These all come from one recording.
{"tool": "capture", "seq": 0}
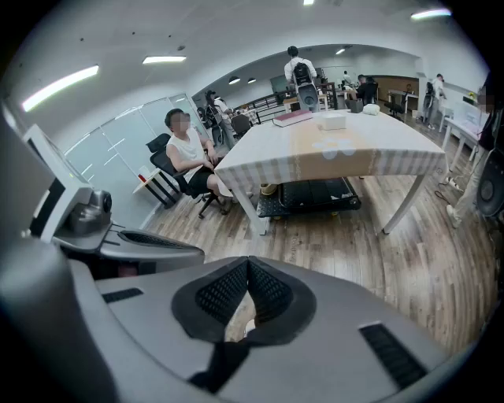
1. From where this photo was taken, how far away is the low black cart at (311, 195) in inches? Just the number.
37.9
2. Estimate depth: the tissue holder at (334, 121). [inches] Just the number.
18.4
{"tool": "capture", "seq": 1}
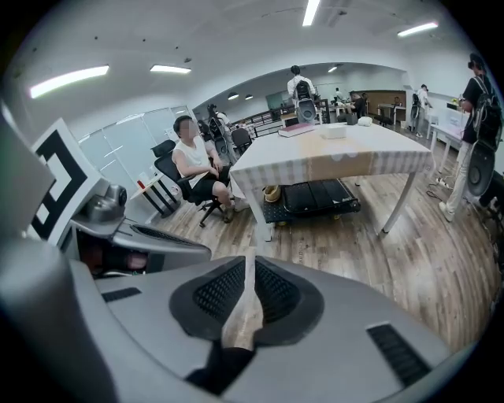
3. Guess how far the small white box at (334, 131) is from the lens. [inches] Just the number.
22.3
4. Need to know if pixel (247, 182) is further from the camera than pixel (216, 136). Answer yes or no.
No
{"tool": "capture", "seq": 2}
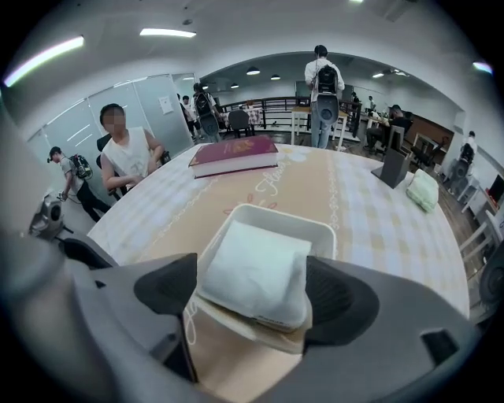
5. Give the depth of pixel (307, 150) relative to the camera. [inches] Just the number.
16.7
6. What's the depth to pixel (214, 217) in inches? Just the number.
9.4
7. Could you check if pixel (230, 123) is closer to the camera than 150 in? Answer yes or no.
Yes
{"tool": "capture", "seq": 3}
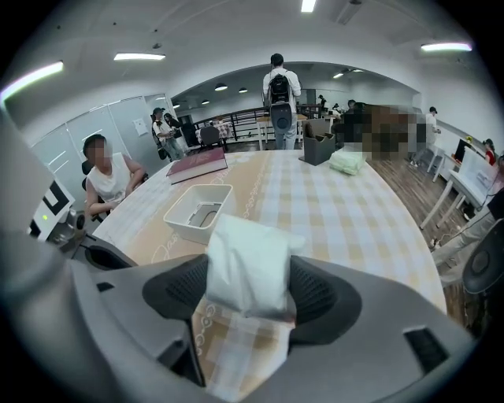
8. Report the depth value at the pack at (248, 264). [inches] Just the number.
3.1
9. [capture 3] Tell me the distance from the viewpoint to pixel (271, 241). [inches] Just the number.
3.6
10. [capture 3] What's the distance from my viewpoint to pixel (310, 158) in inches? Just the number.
16.7
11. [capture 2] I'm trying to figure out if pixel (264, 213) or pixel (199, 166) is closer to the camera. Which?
pixel (264, 213)
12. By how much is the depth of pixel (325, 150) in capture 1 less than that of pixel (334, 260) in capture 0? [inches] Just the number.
8.0
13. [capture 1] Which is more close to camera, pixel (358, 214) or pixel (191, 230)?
pixel (358, 214)
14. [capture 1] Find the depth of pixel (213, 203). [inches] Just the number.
60.7
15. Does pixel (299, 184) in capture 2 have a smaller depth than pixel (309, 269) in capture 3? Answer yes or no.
No
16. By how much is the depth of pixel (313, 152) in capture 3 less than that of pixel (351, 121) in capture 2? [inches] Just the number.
71.0
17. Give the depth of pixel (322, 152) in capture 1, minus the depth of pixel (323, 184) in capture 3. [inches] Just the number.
6.0
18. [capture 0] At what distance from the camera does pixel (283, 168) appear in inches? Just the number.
19.5
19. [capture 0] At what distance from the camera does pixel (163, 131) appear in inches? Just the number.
92.9
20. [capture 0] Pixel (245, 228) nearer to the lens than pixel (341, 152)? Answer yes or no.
No
